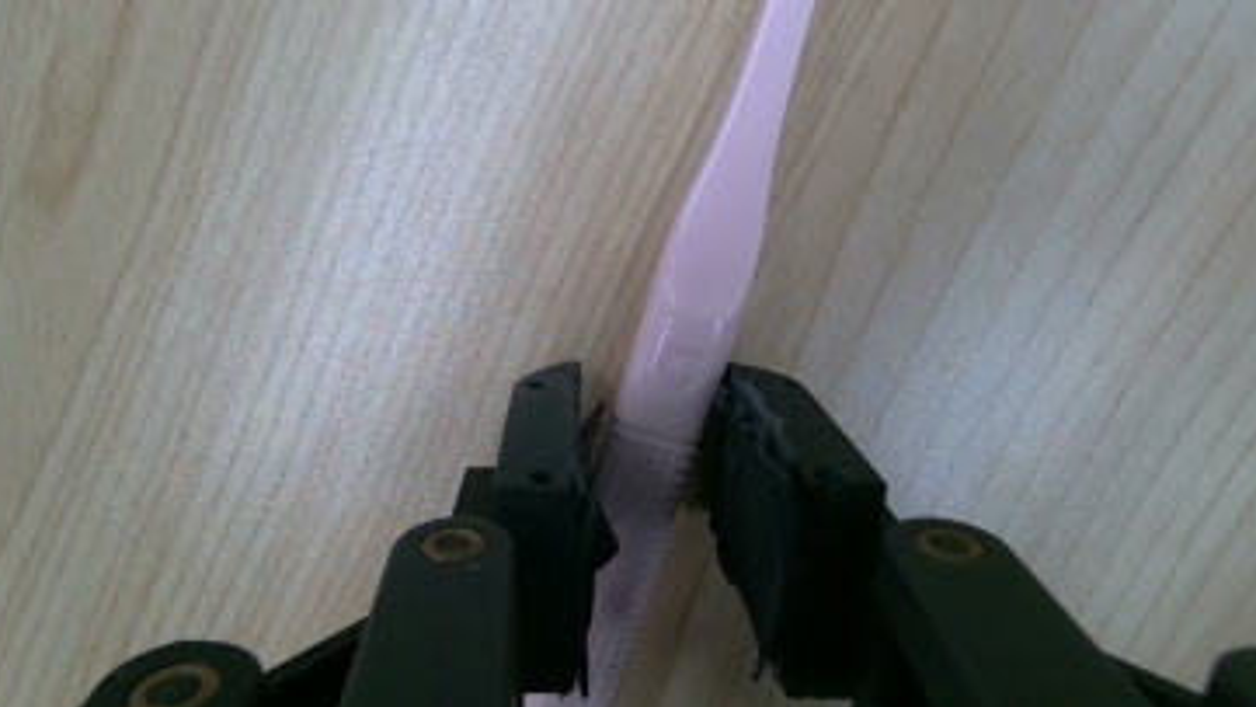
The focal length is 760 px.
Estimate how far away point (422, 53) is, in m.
0.095
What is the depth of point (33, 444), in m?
0.110
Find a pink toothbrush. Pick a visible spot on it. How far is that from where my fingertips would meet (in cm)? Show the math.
Where the fingertips would meet: at (645, 431), depth ≈ 11.2 cm
Pink toothbrush: at (687, 329), depth ≈ 8.6 cm
Ahead = object depth − fingertip depth = 8.6 − 11.2 = -2.6 cm
Right of the fingertips ≈ 0.3 cm
Down from the fingertips ≈ -1.2 cm
Total distance = √(ahead² + right² + down²) = √((-2.6)² + 0.3² + (-1.2)²) = 2.9 cm
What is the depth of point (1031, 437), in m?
0.106
